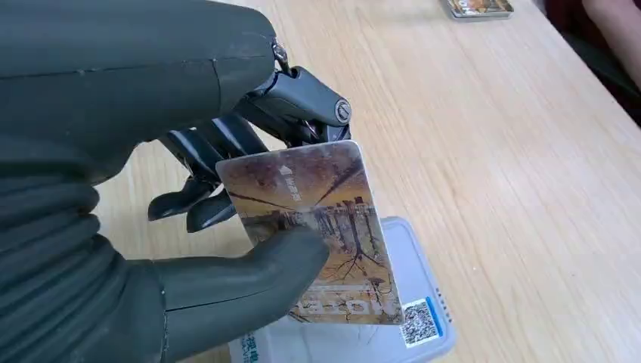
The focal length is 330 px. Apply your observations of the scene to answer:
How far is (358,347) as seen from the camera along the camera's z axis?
195mm

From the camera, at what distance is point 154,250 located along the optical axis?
214 mm

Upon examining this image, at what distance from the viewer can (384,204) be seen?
276mm

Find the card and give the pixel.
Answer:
(317,228)

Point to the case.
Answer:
(409, 333)
